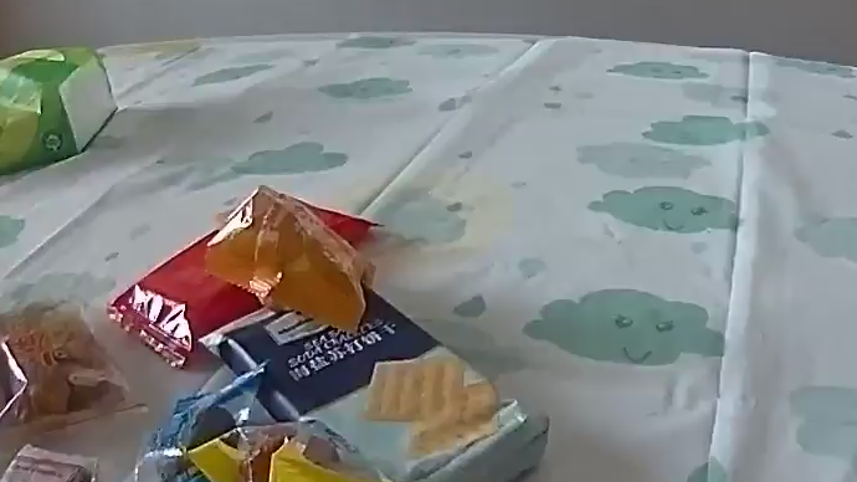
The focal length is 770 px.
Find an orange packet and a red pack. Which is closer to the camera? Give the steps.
Orange packet: pixel (272, 245), depth ≈ 24.7 cm
Red pack: pixel (175, 301), depth ≈ 27.3 cm
Depths: 24.7 < 27.3
Closer to the camera: orange packet
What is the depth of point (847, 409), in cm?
22.7
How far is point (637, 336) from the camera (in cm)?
26.3
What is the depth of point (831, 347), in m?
0.25
